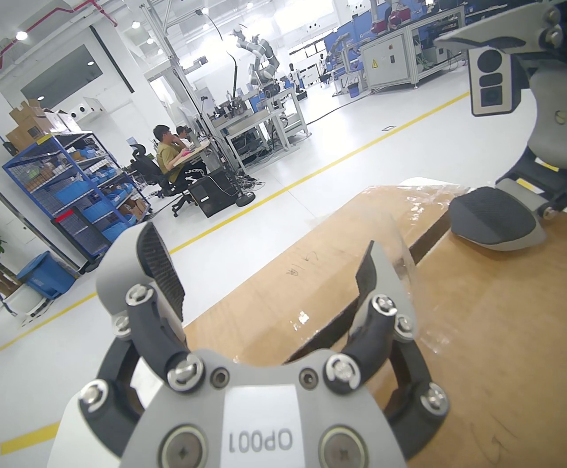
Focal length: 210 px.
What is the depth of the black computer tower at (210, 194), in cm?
257.9
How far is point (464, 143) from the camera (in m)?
1.618
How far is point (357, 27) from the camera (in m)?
4.694
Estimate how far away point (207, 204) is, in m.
2.653
